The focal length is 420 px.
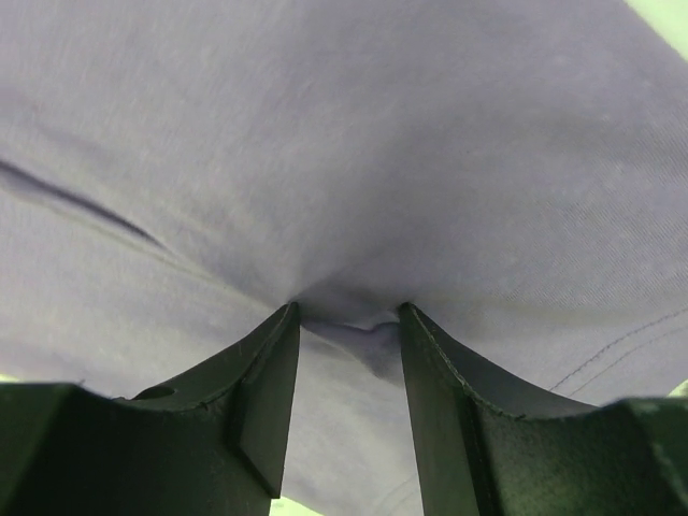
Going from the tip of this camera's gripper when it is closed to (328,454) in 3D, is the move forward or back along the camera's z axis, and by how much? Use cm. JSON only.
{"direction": "forward", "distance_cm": 4.9}

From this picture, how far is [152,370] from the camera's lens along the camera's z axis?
0.584 ft

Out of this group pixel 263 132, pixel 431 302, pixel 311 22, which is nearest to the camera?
pixel 311 22

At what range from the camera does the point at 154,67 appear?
11.9 centimetres

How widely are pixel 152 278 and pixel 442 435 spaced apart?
121mm

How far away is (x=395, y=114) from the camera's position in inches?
4.81

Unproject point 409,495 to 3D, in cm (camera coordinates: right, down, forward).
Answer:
(2.8, 11.5, 21.0)

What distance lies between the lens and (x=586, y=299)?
0.454 feet

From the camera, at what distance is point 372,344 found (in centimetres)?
16.0

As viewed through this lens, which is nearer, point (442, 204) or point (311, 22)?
point (311, 22)

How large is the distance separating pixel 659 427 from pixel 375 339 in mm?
129

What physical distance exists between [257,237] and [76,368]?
109mm

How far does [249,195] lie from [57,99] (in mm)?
63

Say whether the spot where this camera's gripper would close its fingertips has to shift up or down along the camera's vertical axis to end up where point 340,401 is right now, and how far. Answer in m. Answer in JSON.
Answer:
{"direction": "down", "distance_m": 0.040}

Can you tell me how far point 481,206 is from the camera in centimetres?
13.2

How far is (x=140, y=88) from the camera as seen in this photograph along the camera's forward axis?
123 mm

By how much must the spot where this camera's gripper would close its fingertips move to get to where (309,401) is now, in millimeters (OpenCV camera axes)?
(-17, 40, 30)

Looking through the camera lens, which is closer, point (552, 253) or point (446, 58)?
point (446, 58)

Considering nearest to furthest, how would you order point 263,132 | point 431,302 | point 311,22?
point 311,22 < point 263,132 < point 431,302

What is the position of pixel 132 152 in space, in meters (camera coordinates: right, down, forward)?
(-0.070, -0.036, 0.133)

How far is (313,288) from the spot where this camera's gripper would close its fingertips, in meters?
0.016

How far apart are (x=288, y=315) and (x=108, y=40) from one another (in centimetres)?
9.2

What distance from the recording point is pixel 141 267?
15.4 centimetres

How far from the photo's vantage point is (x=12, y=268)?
15.3cm

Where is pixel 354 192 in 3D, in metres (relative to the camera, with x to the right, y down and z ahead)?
(0.001, -0.023, 0.134)

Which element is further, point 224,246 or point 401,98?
point 224,246

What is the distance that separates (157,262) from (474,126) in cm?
11.7
